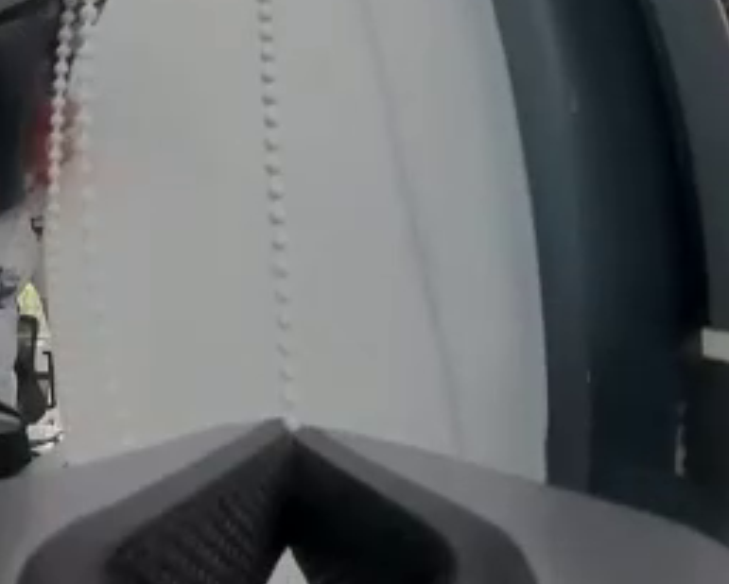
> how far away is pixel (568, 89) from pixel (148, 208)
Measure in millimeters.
Approximately 189 millimeters
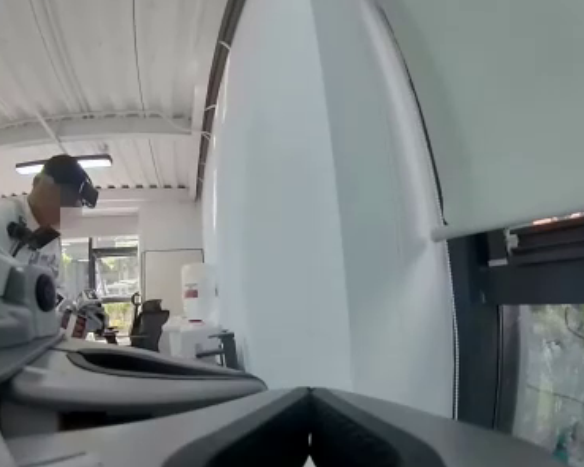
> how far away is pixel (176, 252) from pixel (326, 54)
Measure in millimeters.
Approximately 3726 millimeters
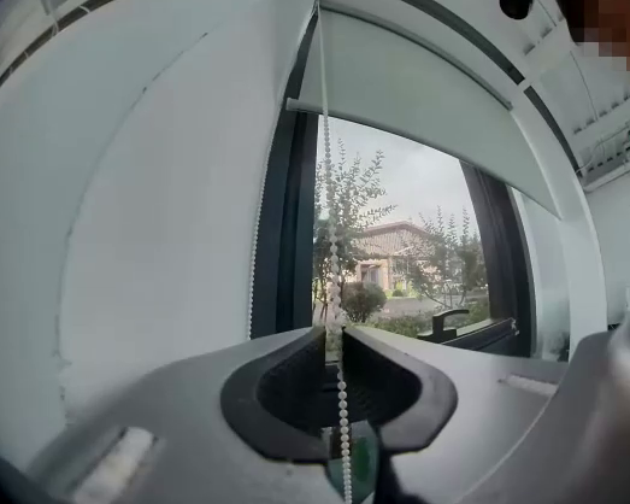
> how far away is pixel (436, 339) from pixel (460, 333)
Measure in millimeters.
Approximately 82 millimeters
